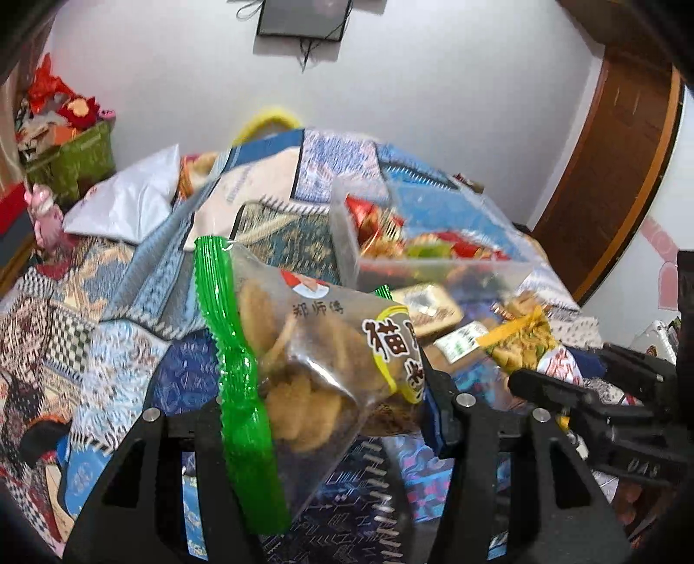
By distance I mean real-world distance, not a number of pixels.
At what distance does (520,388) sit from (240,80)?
1.463m

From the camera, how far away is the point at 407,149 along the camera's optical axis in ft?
4.560

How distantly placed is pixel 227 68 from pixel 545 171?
7.447 ft

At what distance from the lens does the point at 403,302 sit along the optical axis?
0.795ft

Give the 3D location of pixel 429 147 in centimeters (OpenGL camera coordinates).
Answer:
(48.1, 78.5, -138.6)

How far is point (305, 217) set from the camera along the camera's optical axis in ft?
1.283

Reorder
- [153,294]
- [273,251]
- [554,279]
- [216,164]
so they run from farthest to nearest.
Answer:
[216,164], [554,279], [273,251], [153,294]

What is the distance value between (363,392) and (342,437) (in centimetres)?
1.5

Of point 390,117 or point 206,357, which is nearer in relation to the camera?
point 206,357

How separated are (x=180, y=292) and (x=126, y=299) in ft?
0.238

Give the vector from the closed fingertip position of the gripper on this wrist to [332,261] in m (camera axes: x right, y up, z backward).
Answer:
(-0.018, 0.058, -0.202)

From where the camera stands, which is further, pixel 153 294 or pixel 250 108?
pixel 250 108

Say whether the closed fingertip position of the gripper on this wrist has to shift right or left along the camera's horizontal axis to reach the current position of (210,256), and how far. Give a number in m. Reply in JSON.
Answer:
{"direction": "left", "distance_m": 0.040}

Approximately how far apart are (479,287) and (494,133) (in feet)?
5.288

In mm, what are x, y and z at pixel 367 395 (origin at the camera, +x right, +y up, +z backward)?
(6, -34, -74)

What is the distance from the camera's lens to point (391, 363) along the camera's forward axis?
0.276 ft

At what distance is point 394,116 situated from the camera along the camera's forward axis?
123.3 cm

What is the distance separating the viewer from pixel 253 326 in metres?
0.067

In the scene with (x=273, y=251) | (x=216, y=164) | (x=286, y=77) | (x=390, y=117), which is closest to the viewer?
(x=273, y=251)

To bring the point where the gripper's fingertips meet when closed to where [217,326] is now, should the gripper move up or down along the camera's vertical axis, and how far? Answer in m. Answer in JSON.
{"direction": "up", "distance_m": 0.023}

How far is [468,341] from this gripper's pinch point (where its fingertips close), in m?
0.140

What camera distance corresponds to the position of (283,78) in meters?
0.998

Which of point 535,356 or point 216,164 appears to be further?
point 216,164

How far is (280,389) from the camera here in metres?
0.065

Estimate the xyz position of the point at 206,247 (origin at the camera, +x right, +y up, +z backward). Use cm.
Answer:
(-4.2, 1.0, -7.2)

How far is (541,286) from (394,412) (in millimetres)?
414

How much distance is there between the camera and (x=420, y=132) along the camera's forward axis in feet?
4.325
